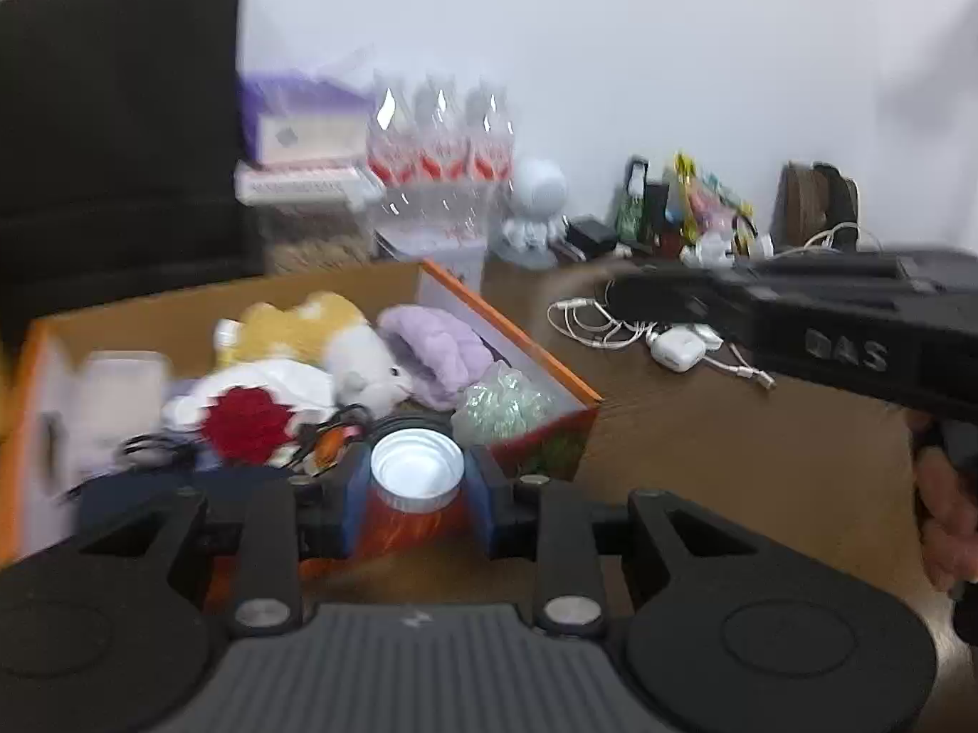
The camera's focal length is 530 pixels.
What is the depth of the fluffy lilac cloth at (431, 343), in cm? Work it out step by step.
Actual size ≈ 5.5 cm
Endpoints: (408, 371), (455, 316)
Apparent size = √((455 - 408)² + (371 - 316)²) = 72 px
Depth = focal length × actual size / apparent size = 530 × 5.5 / 72 = 40.5 cm
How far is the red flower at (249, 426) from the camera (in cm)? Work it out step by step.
Actual size ≈ 4.7 cm
Endpoints: (221, 396), (273, 452)
Apparent size = √((273 - 221)² + (452 - 396)²) = 76 px
Depth = focal length × actual size / apparent size = 530 × 4.7 / 76 = 32.8 cm
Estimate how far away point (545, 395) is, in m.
0.323
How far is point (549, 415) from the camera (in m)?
0.306
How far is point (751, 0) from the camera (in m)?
0.652
